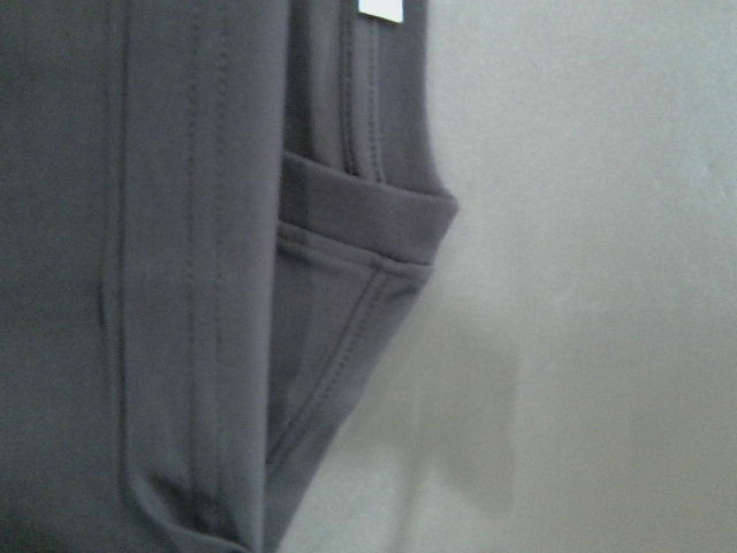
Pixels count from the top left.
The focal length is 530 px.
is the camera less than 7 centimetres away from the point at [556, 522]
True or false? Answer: False
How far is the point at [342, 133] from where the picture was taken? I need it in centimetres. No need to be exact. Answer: 13 centimetres
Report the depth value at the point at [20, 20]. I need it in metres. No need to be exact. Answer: 0.11 metres
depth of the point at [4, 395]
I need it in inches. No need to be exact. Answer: 5 inches
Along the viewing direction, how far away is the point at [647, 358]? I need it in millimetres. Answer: 173 millimetres
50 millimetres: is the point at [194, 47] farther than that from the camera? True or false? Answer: True
